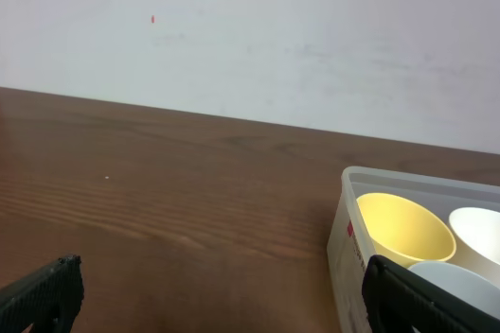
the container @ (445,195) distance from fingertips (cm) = 29.1
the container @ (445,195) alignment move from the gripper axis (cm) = right: 21.6, then down: 8.2
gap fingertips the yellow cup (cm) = 22.9
